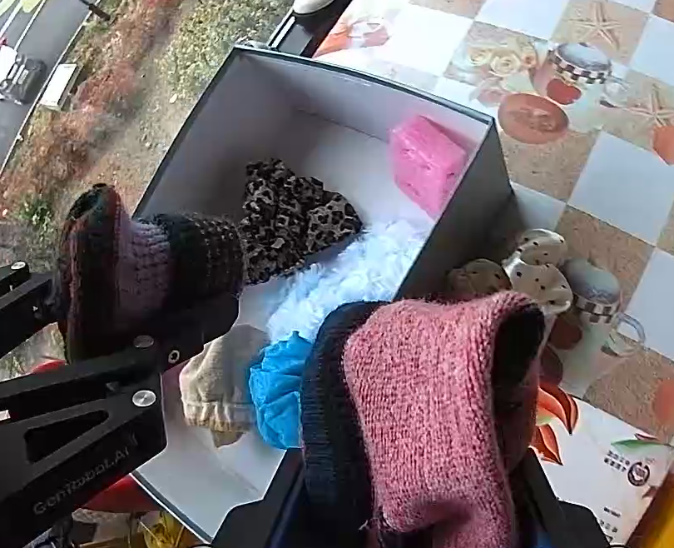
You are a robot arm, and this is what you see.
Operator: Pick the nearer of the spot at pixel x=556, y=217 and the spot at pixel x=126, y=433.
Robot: The spot at pixel x=126, y=433 is closer to the camera.
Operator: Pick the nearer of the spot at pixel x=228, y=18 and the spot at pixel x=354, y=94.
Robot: The spot at pixel x=354, y=94 is closer to the camera.
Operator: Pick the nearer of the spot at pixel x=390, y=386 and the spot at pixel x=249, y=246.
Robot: The spot at pixel x=390, y=386 is closer to the camera.
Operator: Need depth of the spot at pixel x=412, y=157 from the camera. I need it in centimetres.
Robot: The depth is 30.3 cm.
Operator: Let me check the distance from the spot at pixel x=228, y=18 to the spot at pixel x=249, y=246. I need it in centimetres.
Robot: Looks like 186.2 cm.
